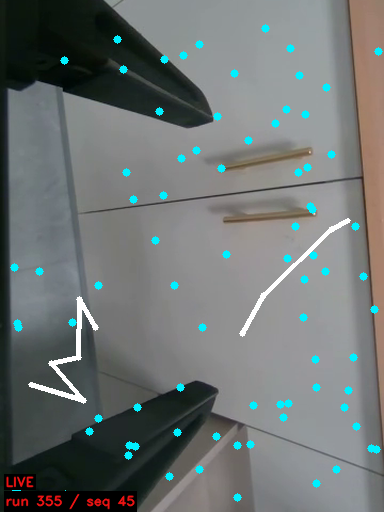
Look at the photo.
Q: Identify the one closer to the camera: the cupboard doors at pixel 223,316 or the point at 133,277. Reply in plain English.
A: The cupboard doors at pixel 223,316, it seems.
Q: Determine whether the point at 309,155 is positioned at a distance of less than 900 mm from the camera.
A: Yes
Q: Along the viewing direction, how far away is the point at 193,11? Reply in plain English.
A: About 516 mm from the camera.
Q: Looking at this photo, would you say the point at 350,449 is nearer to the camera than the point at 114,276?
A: Yes
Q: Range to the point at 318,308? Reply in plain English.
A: Roughly 498 mm.
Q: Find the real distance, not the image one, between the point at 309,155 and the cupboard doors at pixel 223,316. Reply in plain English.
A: 306 mm
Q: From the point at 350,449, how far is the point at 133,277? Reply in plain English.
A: Looks like 472 mm.
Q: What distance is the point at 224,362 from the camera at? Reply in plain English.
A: I'd estimate 635 mm.
